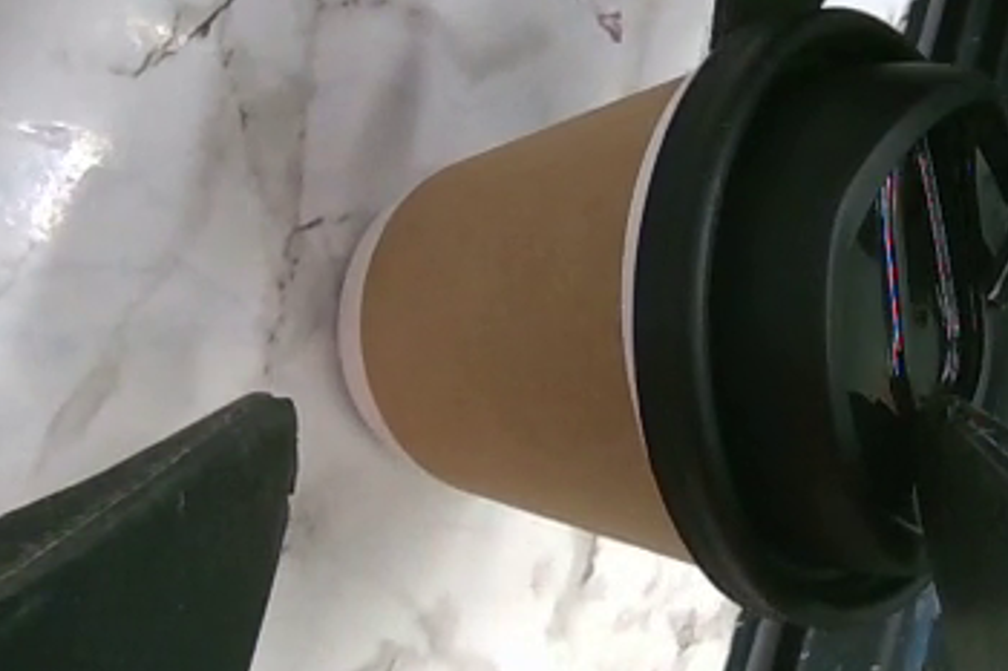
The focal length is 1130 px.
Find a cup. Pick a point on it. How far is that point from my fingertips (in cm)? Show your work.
Where the fingertips would meet: pixel (598, 424), depth ≈ 14.9 cm
Cup: pixel (623, 326), depth ≈ 13.9 cm
Ahead = object depth − fingertip depth = 13.9 − 14.9 = -1.0 cm
Right of the fingertips ≈ 0.3 cm
Down from the fingertips ≈ -1.3 cm
Total distance = √(ahead² + right² + down²) = √((-1.0)² + 0.3² + (-1.3)²) = 1.7 cm
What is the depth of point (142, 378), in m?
0.184
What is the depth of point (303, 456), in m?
0.207
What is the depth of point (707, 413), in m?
0.132
